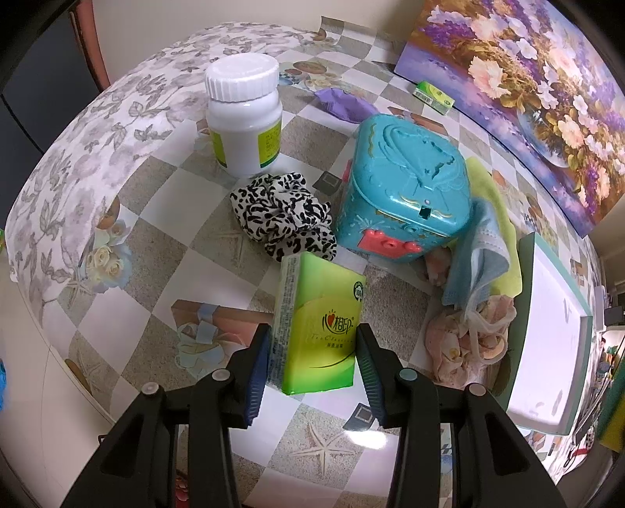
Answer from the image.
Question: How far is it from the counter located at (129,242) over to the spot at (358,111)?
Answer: The distance is about 26.5 cm.

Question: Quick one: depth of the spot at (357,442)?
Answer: Its depth is about 15.2 cm.

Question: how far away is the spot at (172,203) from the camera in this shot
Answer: Roughly 18.6 cm.

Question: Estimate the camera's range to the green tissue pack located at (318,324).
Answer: About 10.6 cm.

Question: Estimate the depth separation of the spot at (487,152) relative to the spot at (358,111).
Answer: Something like 6.3 cm.

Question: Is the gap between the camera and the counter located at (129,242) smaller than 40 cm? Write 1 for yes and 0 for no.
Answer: 1

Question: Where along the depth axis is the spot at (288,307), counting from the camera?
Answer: 10.8 cm.

